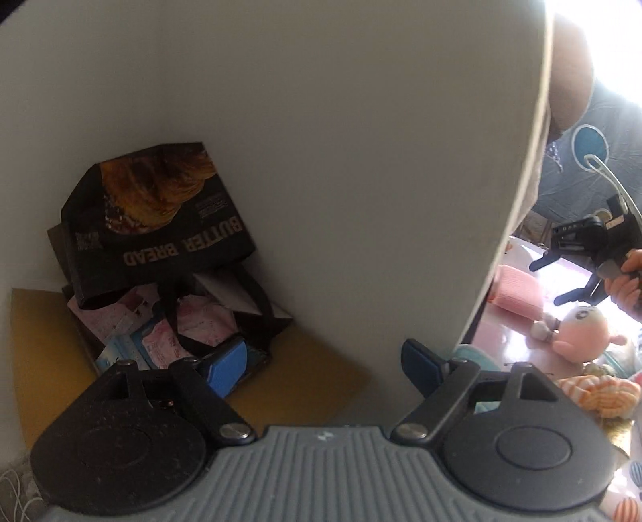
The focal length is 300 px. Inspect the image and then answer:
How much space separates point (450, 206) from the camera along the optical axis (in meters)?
0.207

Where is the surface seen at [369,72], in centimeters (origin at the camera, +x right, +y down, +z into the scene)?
(3.5, -15.6, 19.3)

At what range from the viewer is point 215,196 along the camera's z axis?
1.245 feet

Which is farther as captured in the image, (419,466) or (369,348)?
(369,348)

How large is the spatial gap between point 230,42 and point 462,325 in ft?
1.283

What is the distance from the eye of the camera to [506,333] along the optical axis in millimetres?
347

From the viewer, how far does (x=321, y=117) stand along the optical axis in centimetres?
24.3

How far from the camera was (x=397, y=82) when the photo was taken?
0.184 metres

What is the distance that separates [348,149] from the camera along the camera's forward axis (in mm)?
242

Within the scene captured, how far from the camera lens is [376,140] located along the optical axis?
0.724 ft

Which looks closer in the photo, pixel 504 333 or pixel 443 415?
pixel 443 415

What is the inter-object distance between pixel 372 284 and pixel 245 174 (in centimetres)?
20.3

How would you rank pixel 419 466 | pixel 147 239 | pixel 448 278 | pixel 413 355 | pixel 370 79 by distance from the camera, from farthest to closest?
pixel 147 239 → pixel 448 278 → pixel 370 79 → pixel 413 355 → pixel 419 466

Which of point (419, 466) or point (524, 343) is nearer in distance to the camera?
point (419, 466)

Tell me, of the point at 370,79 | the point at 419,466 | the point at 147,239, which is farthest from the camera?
the point at 147,239

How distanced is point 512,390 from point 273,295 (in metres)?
0.379

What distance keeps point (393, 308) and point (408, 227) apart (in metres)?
0.087

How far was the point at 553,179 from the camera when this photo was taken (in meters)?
1.094

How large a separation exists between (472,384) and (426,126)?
0.590 feet

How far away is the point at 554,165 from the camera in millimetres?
1057

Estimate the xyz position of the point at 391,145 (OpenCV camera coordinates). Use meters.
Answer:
(0.052, -0.099, 0.215)

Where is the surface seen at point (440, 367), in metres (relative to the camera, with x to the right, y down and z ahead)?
(0.042, 0.034, 0.099)

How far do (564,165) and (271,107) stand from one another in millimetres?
1466
